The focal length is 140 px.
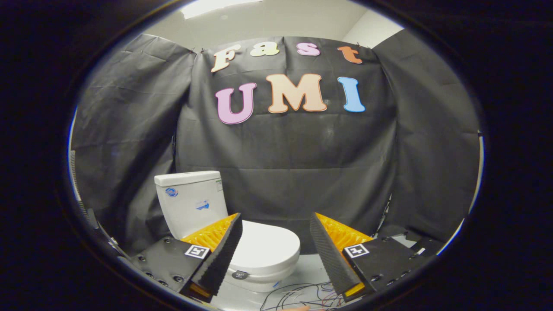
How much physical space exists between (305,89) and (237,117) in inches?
17.91

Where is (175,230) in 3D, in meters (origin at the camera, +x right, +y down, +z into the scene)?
(-0.443, 0.335, 0.405)

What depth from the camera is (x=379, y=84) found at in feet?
2.242

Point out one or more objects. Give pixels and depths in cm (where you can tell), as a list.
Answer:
- pale floor (308,270)
- white toilet (198,217): 54.0 cm
- tank (190,200): 51.6 cm

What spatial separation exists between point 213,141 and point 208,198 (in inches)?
16.57

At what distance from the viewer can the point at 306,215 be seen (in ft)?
2.694

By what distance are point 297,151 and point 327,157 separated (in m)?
0.181

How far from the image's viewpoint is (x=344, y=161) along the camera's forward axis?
2.555 feet

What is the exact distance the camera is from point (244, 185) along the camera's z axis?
2.739ft

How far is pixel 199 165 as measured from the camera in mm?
846

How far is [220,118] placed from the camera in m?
0.821

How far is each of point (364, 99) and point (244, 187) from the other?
101.1 cm

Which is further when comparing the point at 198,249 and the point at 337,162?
the point at 337,162

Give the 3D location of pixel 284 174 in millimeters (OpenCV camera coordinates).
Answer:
(28, 86, 810)

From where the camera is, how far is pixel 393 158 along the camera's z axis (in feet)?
2.383

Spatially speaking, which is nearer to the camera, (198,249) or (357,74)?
(198,249)

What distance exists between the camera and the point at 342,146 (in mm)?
766

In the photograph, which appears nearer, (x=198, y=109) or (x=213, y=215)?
(x=213, y=215)
